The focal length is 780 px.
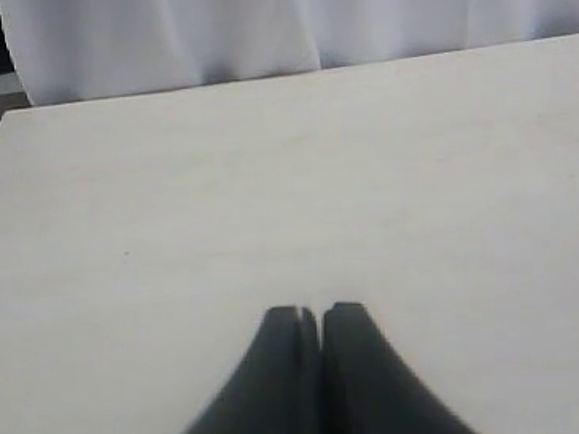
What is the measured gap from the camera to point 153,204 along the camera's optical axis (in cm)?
52.9

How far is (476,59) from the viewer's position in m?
0.667

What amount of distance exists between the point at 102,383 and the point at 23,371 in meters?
0.046

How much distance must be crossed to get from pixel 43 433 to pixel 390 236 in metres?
0.217

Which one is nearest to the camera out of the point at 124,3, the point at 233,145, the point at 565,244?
the point at 565,244

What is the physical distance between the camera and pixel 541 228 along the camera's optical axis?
0.456m

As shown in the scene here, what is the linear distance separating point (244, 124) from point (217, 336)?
0.793 feet

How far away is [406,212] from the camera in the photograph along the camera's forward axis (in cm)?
48.5

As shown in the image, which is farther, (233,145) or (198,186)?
(233,145)

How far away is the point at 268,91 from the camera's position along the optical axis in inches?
25.93

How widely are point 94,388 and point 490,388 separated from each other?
0.190 meters

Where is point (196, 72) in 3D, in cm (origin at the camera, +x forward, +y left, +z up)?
(67.6, 8.0, 12.5)

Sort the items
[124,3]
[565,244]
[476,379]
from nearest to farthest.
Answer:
[476,379], [565,244], [124,3]

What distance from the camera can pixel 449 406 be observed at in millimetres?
354

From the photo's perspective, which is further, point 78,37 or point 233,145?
point 78,37

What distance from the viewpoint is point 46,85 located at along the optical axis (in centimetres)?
67.6

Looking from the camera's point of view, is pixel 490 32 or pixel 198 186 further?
pixel 490 32

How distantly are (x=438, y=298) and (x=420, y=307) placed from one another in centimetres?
1.2

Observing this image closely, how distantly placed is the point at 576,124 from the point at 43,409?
1.300 ft

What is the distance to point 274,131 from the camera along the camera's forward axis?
597 mm

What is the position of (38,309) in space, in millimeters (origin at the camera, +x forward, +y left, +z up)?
(449, 141, -52)

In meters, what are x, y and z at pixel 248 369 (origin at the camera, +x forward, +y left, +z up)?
(0.095, 0.005, -0.018)

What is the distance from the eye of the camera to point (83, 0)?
632mm
